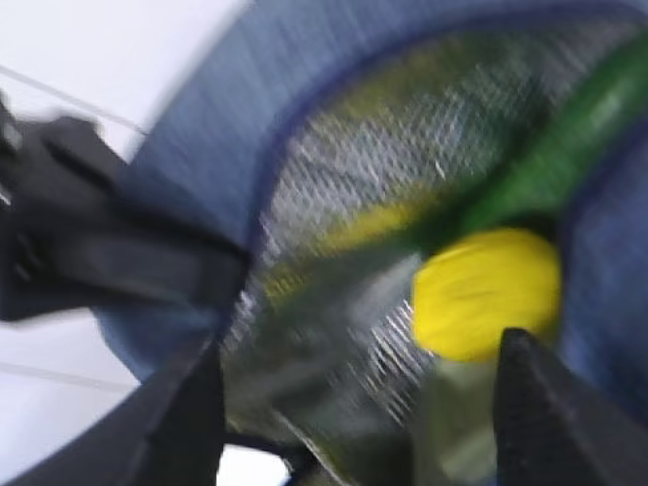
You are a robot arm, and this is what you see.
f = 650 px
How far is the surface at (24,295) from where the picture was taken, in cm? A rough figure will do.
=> The camera is 16 cm from the surface at (24,295).
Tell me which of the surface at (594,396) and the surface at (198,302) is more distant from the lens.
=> That would be the surface at (198,302).
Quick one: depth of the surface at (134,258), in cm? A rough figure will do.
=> Looks like 16 cm.
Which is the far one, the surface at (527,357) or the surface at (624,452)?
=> Looks like the surface at (527,357).
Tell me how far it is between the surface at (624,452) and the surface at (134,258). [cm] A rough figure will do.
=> About 12 cm, straight-line.
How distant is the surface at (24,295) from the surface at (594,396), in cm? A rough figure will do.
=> 13 cm or so.
